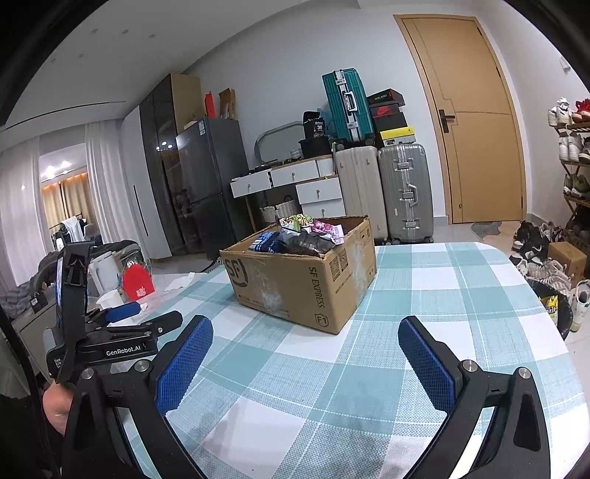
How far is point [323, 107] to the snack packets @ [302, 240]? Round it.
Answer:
226cm
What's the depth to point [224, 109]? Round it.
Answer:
224cm
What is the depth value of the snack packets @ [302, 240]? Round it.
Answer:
29cm
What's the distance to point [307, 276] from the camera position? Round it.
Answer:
28cm
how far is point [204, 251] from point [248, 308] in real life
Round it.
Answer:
261cm
